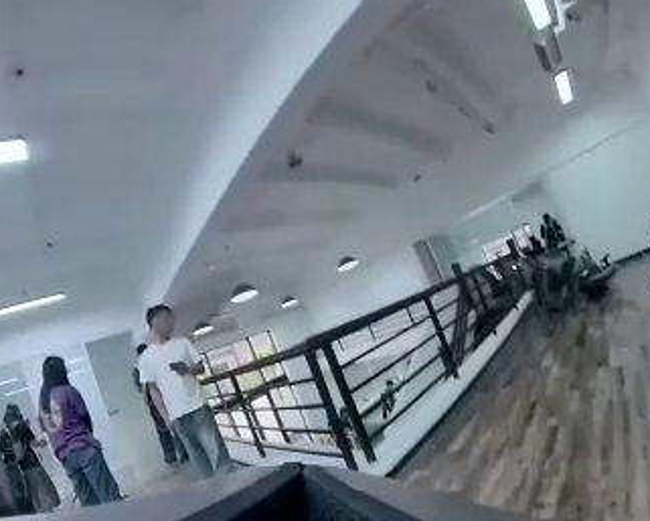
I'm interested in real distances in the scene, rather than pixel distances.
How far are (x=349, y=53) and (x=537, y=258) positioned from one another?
403.4 centimetres

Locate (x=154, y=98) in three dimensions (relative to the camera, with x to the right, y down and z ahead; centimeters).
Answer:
(-158.1, -160.0, 257.3)

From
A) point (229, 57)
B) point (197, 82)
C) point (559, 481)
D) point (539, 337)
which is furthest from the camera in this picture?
point (539, 337)

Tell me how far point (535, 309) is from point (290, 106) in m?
4.925

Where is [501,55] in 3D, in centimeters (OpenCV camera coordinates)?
(238.5, -284.4, 358.4)

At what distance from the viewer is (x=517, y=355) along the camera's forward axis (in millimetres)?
2872

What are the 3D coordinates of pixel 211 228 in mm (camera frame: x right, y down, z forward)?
(-938, -286, 2461)

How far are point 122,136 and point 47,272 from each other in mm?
3093

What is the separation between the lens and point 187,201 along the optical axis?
8.568 ft

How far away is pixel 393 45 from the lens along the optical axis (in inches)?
121.46

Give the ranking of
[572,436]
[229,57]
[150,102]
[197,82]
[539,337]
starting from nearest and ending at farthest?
1. [572,436]
2. [229,57]
3. [197,82]
4. [150,102]
5. [539,337]

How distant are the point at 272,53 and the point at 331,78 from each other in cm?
37.5

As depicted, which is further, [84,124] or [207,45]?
[84,124]

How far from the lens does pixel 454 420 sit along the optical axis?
6.788 feet

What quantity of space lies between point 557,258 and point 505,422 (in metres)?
2.869

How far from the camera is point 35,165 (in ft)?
7.851

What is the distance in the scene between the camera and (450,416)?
7.116ft

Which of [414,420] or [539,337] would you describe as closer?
[414,420]

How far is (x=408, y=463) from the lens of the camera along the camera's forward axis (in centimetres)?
171.2

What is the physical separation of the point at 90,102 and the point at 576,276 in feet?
19.416

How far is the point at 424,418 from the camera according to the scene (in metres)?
2.157

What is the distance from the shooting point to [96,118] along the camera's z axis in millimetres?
2396

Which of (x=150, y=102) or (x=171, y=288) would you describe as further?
(x=171, y=288)
